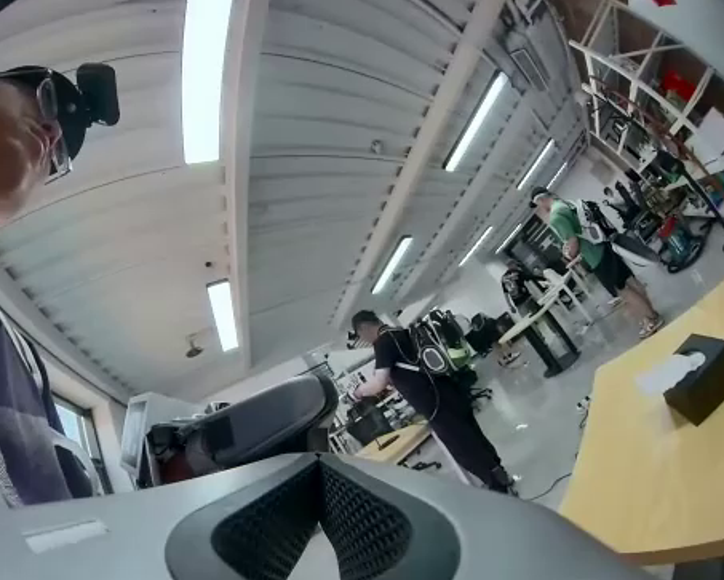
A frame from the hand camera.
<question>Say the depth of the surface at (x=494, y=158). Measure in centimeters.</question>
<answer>378 cm</answer>
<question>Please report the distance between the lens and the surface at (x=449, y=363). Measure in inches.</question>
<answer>55 in</answer>
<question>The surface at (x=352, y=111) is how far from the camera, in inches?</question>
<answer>73 in</answer>
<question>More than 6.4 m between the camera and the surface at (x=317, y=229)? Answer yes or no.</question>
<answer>no</answer>
